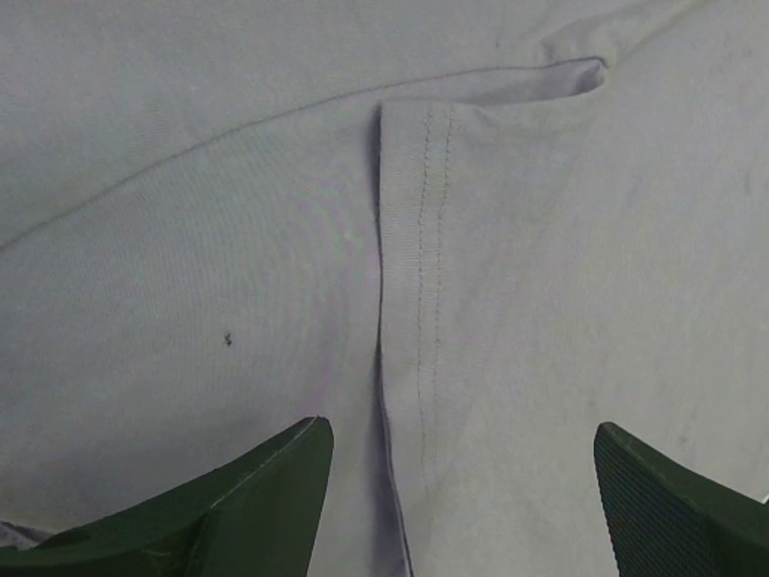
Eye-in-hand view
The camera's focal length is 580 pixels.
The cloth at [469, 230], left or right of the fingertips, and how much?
Right 0.1 inches

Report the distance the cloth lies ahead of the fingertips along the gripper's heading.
2.8 inches

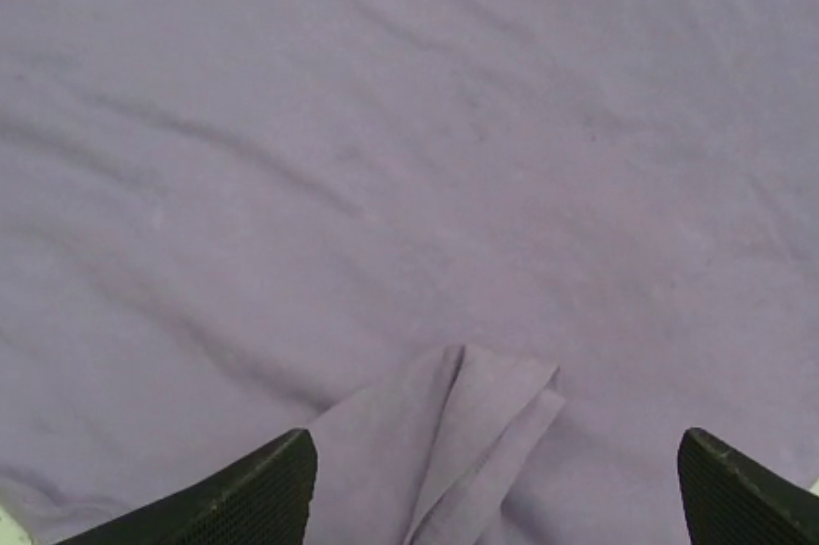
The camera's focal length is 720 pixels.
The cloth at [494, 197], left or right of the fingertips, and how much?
Left 0.1 inches

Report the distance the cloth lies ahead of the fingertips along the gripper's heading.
6.4 inches

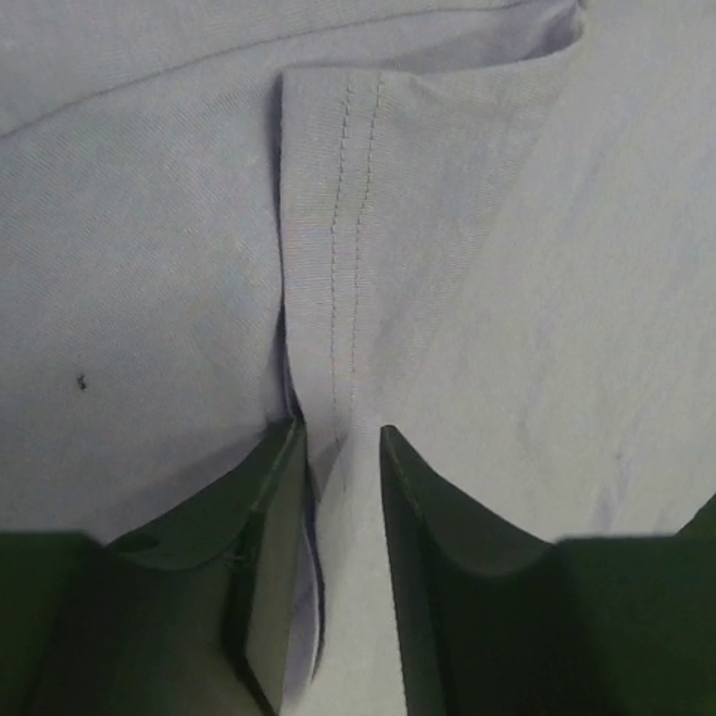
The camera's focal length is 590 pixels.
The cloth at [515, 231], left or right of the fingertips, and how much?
Right 2.1 inches

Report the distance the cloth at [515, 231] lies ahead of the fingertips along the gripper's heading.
2.5 inches

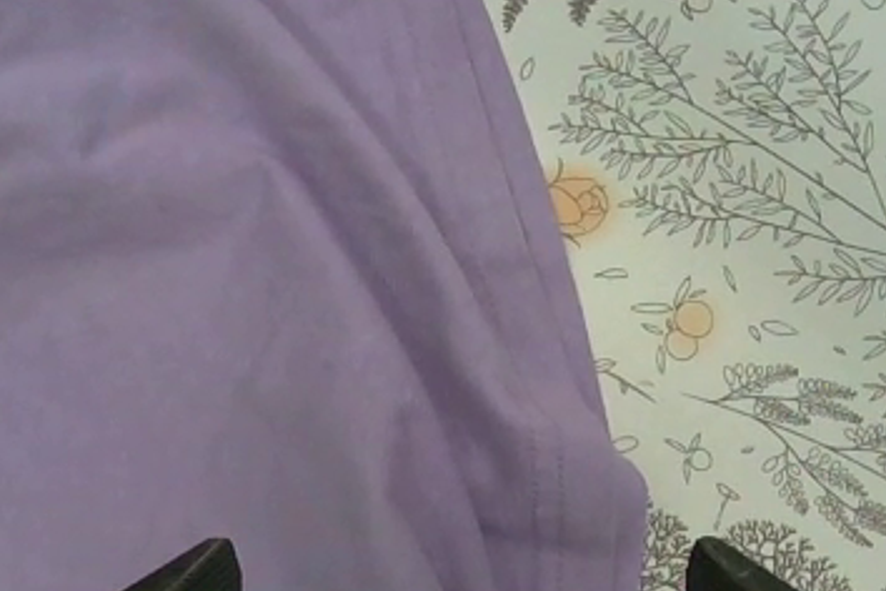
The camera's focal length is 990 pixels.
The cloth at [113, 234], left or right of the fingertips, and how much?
Left 3.8 inches

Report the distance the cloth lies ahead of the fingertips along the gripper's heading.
5.3 inches

